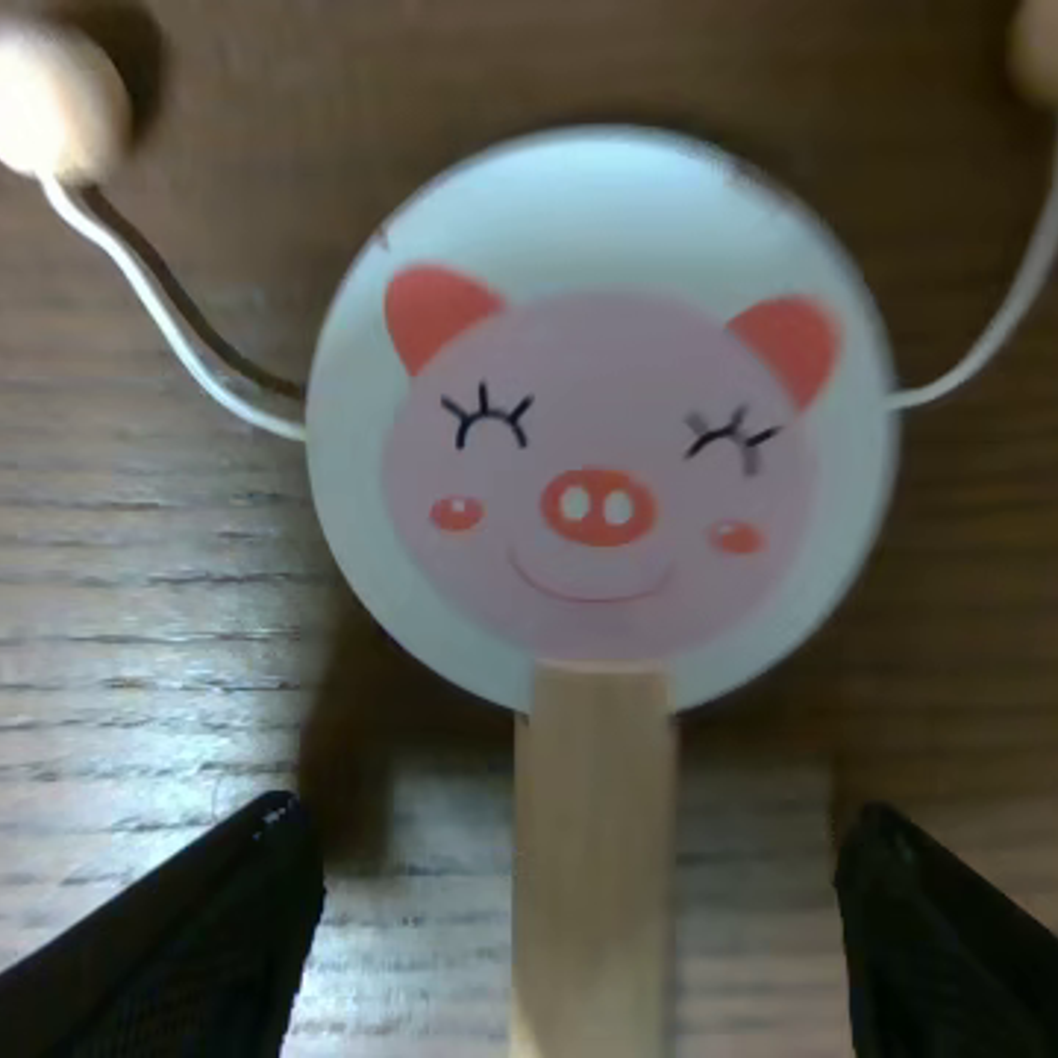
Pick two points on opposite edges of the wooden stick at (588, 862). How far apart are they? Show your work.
Real size ≈ 1.4 cm
Edge pixels: (517, 862), (670, 864)
Size in the image = √((670 − 517)² + (864 − 862)²) = 153 px
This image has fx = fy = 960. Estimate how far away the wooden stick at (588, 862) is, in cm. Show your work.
Depth = focal length × real size ÷ size in the image = 960 × 1.4 ÷ 153 = 8.8 cm
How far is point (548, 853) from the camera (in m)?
0.086
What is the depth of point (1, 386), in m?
0.089
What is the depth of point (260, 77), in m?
0.083
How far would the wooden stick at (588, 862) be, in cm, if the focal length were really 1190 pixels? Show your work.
Depth = focal length × real size ÷ size in the image = 1190 × 1.4 ÷ 153 = 10.9 cm
